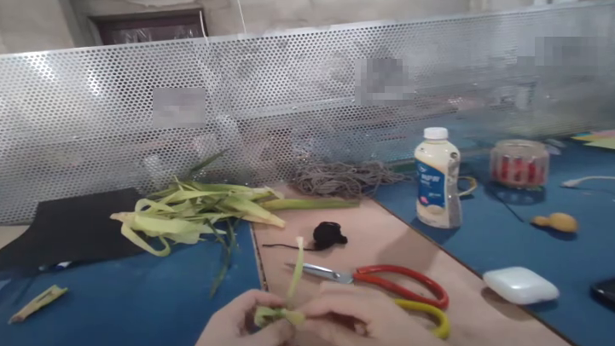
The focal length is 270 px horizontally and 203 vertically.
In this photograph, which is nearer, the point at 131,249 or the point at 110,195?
the point at 131,249

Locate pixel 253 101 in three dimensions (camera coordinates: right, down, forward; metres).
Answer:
(-0.125, -0.220, 0.593)

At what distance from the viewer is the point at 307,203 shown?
61.4cm

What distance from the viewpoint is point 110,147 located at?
1.820 ft

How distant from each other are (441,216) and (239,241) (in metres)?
0.341

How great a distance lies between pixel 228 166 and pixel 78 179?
0.356 meters

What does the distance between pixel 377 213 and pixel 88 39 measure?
283.6 centimetres

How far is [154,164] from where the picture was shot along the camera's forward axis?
2.016 feet

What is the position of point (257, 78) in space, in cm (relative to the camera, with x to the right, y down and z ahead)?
(-11.2, -28.5, 56.4)

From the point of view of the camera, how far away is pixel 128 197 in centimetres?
61.3

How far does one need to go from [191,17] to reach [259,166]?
2382mm

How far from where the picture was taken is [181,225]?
19.06 inches

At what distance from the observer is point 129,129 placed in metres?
0.550

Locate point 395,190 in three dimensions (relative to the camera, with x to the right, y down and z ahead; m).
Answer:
(0.185, 0.043, 0.656)

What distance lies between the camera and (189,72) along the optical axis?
1.696 ft

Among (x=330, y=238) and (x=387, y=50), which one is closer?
(x=330, y=238)

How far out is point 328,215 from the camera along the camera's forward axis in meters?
0.588

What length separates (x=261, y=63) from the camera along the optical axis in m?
0.547

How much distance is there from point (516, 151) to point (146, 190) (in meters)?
0.827

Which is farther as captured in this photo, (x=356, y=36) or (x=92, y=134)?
(x=356, y=36)

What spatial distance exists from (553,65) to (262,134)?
1112mm
